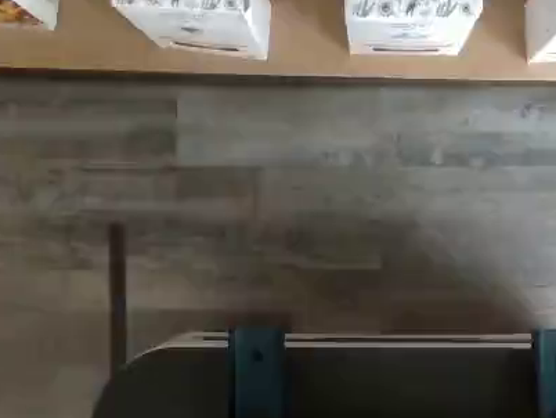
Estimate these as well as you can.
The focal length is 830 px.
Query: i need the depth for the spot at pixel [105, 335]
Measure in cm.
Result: 103.2 centimeters.
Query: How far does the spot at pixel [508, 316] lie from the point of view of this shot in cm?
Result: 97.4 centimeters.
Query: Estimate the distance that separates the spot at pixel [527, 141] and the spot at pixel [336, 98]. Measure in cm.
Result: 23.4 centimeters.
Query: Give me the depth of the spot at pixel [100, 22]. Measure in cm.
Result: 95.4 centimeters.
